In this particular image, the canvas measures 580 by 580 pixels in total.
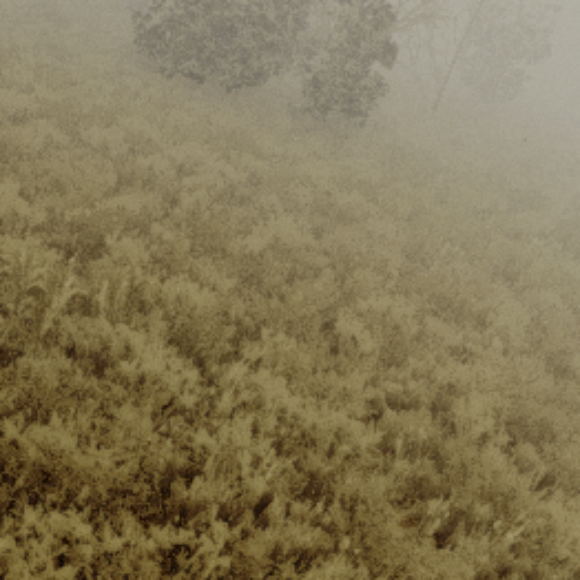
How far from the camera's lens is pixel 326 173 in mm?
12418

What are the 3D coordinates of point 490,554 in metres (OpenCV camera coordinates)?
(1.36, 1.86, 5.16)

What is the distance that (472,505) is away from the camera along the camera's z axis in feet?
17.9

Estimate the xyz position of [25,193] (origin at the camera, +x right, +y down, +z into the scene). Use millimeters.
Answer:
(-3072, -1115, 7862)

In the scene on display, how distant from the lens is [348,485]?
200 inches

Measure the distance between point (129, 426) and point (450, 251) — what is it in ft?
26.0

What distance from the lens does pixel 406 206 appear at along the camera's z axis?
465 inches

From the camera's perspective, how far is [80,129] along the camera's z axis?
1044cm

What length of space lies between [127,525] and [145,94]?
39.1 ft

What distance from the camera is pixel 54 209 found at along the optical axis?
7462 millimetres

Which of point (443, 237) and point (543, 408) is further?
point (443, 237)

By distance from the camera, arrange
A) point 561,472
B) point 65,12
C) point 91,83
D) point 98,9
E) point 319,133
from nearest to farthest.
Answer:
point 561,472, point 91,83, point 319,133, point 65,12, point 98,9

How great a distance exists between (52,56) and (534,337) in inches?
465

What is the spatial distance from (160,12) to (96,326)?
13.0 meters

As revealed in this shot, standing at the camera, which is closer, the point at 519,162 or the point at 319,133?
the point at 319,133

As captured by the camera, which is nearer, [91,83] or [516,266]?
[516,266]

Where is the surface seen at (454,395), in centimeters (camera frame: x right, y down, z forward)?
(151, 101, 700)

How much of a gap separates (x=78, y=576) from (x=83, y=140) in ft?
27.4

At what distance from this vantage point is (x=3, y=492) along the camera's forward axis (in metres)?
3.66

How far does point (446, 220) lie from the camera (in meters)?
12.1

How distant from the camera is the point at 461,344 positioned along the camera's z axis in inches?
323

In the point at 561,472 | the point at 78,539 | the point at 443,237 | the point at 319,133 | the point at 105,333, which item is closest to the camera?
the point at 78,539

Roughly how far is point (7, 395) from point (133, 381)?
0.92m
